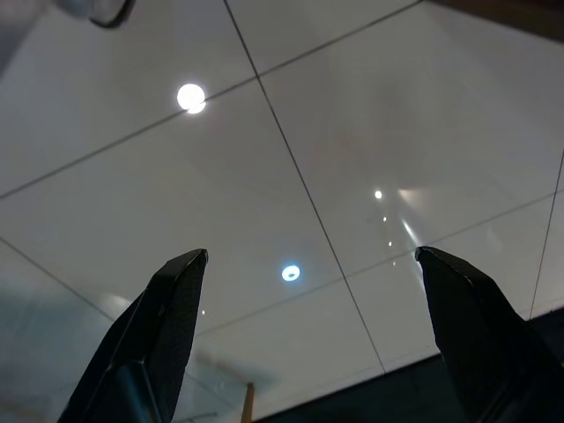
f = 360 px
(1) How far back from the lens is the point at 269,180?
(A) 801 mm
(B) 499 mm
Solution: A
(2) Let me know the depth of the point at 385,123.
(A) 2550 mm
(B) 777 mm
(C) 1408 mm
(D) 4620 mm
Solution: B
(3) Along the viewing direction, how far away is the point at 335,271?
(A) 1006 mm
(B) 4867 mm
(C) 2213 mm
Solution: A
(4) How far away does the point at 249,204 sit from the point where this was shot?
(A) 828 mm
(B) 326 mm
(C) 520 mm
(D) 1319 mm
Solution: A
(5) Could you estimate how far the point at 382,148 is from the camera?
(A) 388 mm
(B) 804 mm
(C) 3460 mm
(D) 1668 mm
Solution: B
